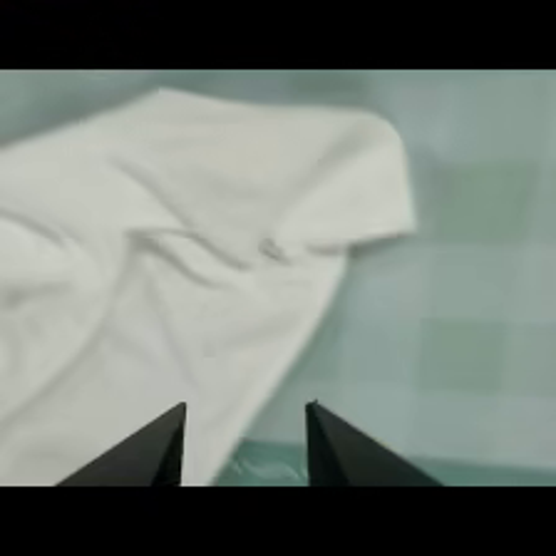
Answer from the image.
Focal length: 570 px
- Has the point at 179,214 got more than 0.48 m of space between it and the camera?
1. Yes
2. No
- 2
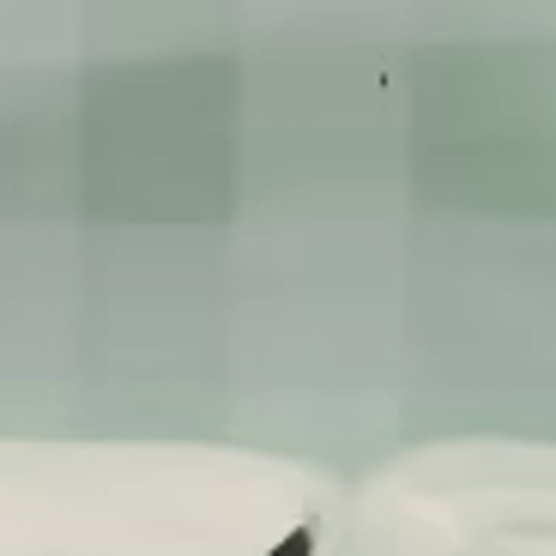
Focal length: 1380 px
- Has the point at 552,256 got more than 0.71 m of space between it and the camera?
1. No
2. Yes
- 1
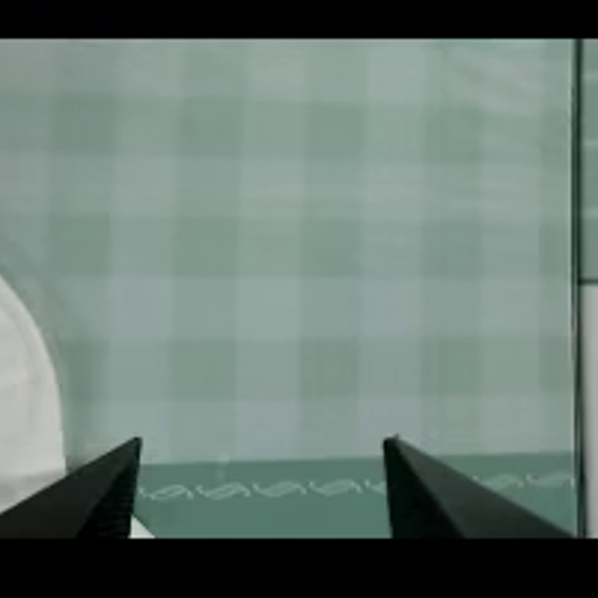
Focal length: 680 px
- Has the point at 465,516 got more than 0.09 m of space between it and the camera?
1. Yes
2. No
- 1
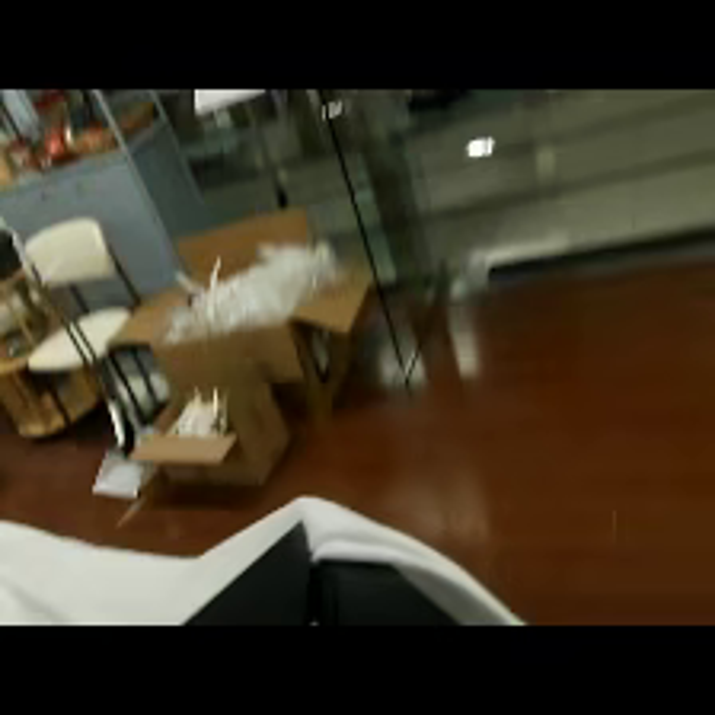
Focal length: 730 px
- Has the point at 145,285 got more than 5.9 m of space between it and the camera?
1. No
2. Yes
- 1
